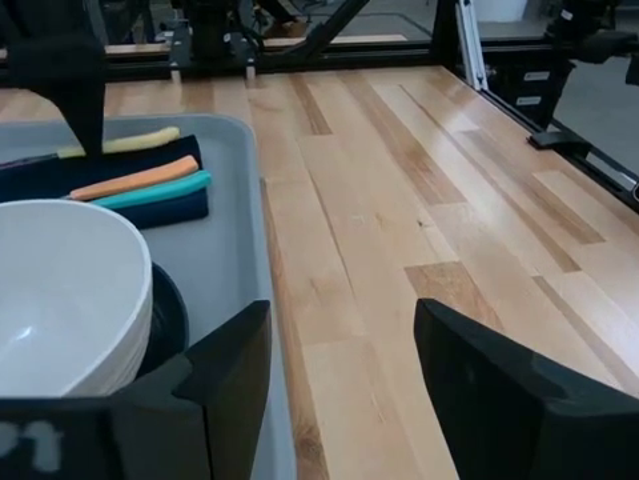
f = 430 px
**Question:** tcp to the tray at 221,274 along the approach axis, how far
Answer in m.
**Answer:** 0.191 m.

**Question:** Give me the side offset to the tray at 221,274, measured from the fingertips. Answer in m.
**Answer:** Just about 0.074 m to the left.

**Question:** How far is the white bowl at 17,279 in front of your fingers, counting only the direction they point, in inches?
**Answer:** Something like 4.9 in.

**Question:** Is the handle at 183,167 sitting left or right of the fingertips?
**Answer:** Left, that's it.

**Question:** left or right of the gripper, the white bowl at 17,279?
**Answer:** Going by the photo, left.

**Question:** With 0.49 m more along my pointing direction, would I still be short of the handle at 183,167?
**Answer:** No

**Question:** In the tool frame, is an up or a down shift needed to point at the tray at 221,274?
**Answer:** In the end effector's frame, the vertical direction toward the tray at 221,274 is down.

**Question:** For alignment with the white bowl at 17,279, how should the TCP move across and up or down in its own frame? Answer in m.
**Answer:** Shift 0.176 m to the left and 0.046 m down.

